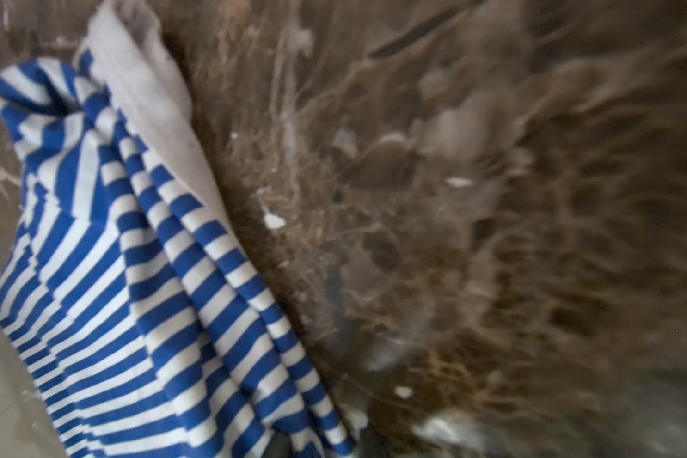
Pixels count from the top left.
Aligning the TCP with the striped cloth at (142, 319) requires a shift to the left.
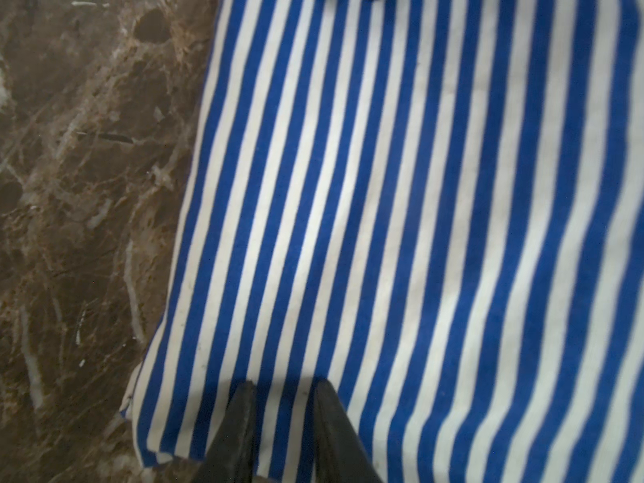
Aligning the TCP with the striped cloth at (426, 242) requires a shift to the right.
